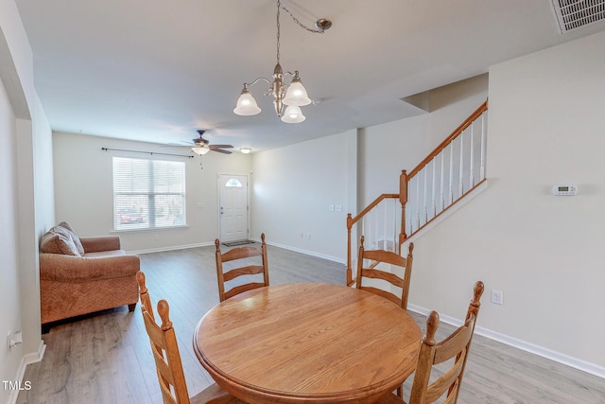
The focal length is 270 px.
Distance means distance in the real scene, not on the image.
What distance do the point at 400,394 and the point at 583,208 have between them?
2.08 meters

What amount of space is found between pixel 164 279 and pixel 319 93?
3.69 meters

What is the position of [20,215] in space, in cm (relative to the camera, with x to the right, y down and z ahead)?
(-228, 11, 218)

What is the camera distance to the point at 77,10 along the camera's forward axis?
5.90 feet

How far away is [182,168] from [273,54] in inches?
204

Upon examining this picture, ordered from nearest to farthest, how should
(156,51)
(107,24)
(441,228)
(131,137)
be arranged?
1. (107,24)
2. (156,51)
3. (441,228)
4. (131,137)

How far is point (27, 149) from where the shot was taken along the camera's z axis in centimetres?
222

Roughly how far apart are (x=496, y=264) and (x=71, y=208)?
7090 mm

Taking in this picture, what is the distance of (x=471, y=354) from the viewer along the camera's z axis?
2350 mm

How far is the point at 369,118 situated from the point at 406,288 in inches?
130

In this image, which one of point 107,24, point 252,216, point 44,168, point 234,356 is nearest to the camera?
point 234,356

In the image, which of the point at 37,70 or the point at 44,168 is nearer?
the point at 37,70

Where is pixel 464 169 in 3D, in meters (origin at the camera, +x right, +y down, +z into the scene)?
(2.17, -0.43, 3.60)

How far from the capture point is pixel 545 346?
7.60 ft

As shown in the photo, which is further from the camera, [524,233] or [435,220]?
[435,220]

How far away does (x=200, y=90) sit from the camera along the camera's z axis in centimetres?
312

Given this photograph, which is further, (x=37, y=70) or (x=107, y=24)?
(x=37, y=70)

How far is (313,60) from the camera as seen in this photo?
244cm

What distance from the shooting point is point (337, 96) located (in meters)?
3.35

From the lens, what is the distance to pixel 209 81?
2.90 m

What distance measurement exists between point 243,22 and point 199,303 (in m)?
3.09

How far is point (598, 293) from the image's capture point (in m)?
2.10

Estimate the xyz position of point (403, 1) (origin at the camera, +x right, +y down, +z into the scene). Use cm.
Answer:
(64, -127, 171)
